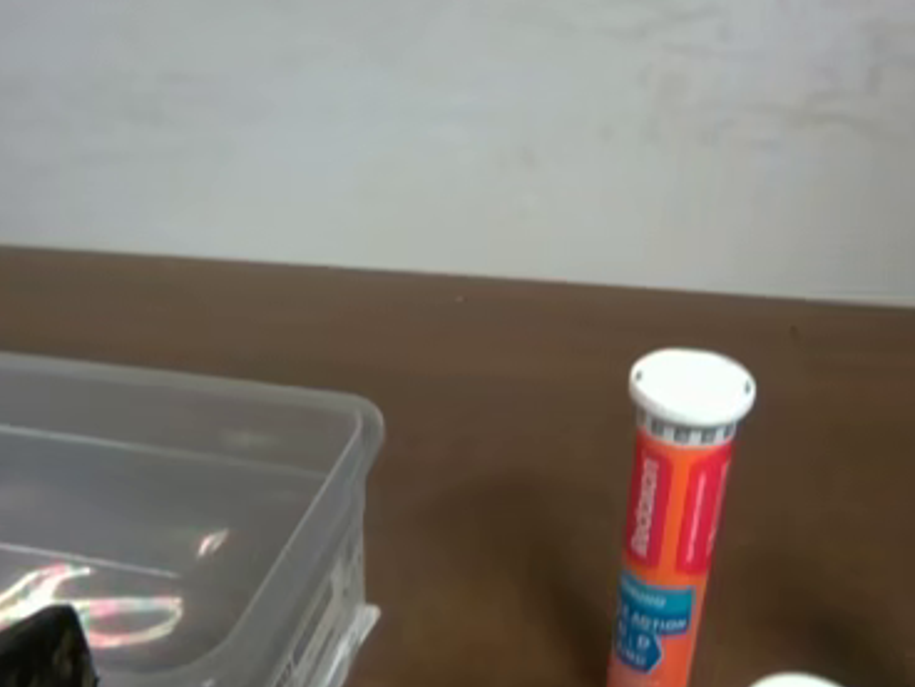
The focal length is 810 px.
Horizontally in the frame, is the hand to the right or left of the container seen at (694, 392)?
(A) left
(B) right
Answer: A
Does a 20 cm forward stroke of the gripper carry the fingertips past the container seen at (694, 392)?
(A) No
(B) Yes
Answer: B
